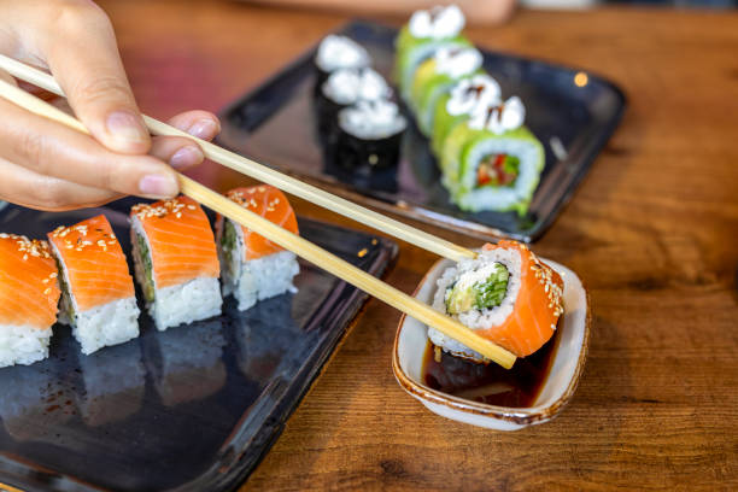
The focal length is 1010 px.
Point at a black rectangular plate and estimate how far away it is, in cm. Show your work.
Pixel: (417, 169)
Edge pixels: (222, 133), (602, 144)
Span in pixels = sqrt((602 - 222)^2 + (144 - 133)^2) = 380 px
Real span ≈ 22.0 cm
Distance from the camera = focal length * real span / span in pixels = 1010 * 22.0 / 380 = 58.5 cm
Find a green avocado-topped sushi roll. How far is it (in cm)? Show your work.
Pixel: (492, 159)
Edge pixels: (481, 210), (508, 99)
Span in pixels = sqrt((508 - 481)^2 + (210 - 99)^2) = 114 px
Real span ≈ 5.9 cm
Distance from the camera = focal length * real span / span in pixels = 1010 * 5.9 / 114 = 52.3 cm
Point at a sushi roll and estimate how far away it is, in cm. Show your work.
Pixel: (94, 285)
Edge pixels: (80, 222), (109, 345)
Span in pixels = sqrt((109 - 80)^2 + (345 - 222)^2) = 126 px
Real span ≈ 5.2 cm
Distance from the camera = focal length * real span / span in pixels = 1010 * 5.2 / 126 = 41.7 cm
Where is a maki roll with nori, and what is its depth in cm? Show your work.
Pixel: (501, 300)
Edge pixels: (434, 308), (562, 290)
Span in pixels = sqrt((562 - 434)^2 + (308 - 290)^2) = 129 px
Real span ≈ 5.0 cm
Distance from the camera = focal length * real span / span in pixels = 1010 * 5.0 / 129 = 39.1 cm
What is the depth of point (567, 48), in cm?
68.4
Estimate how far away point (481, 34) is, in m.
0.703
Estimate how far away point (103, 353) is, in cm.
41.8
